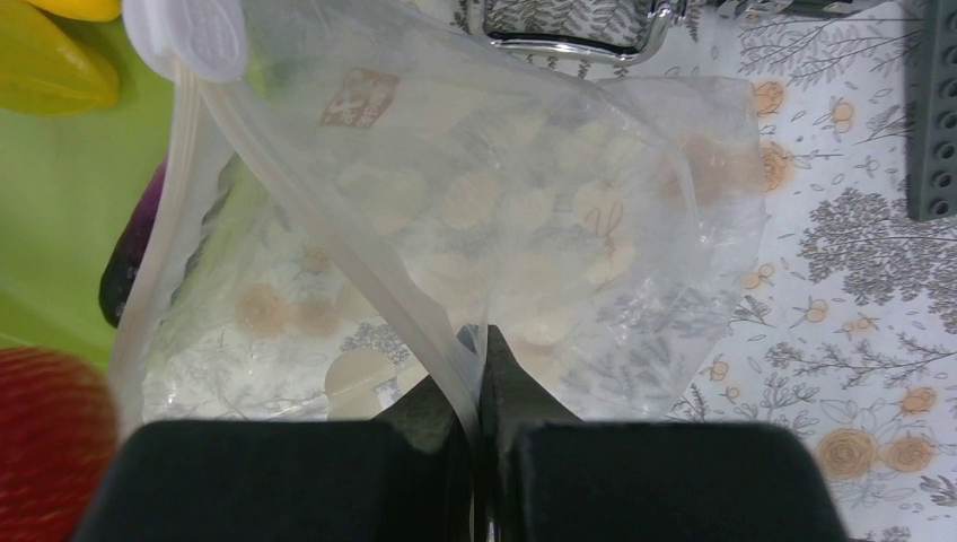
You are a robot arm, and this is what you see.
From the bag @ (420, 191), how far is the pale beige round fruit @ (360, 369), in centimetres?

13 cm

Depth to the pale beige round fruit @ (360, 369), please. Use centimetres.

33 cm

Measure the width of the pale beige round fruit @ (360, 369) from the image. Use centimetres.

3 cm

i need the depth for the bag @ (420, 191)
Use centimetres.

30 cm

